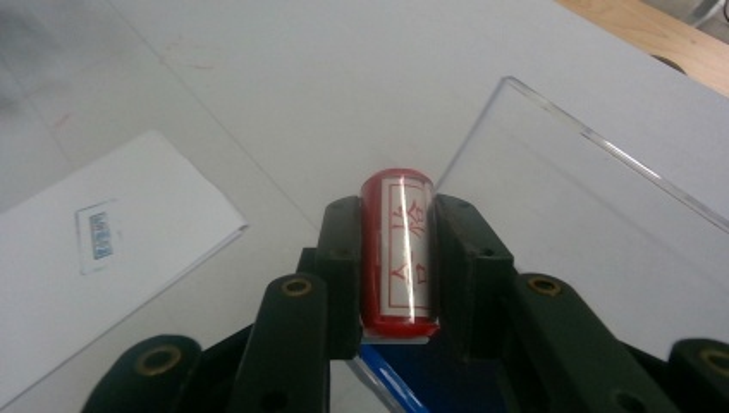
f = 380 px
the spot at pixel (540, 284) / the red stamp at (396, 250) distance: 3.2 cm
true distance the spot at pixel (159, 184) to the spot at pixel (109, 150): 5.0 cm
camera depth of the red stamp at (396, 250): 9.0 cm
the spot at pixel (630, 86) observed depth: 28.6 cm
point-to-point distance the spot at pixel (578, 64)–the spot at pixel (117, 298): 35.9 cm
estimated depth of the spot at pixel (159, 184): 23.6 cm
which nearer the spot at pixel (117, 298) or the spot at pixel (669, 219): the spot at pixel (117, 298)
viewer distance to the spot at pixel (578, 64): 29.6 cm
